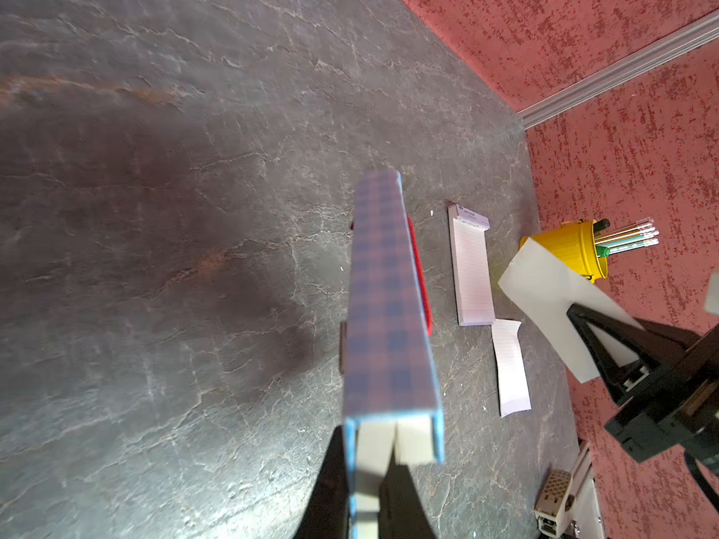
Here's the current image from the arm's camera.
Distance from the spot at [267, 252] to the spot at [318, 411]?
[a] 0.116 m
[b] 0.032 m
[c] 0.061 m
[a] 0.116 m
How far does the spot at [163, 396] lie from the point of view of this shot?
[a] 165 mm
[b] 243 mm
[a] 165 mm
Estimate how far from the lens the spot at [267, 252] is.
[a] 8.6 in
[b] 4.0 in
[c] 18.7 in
[a] 8.6 in
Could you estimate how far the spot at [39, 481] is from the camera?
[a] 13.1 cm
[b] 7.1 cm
[a] 13.1 cm
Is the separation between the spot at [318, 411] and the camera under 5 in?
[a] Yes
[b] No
[b] No
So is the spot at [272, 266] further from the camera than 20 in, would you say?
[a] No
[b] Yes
[a] No
